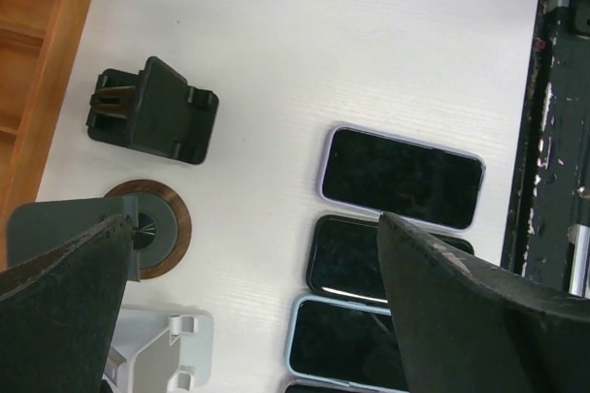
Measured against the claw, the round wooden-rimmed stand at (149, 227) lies left.
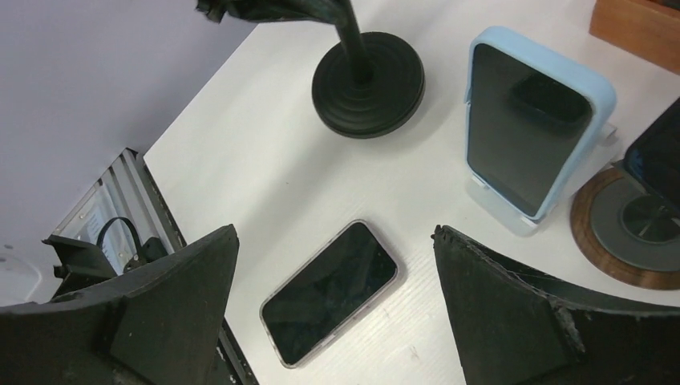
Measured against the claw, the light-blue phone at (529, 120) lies right.
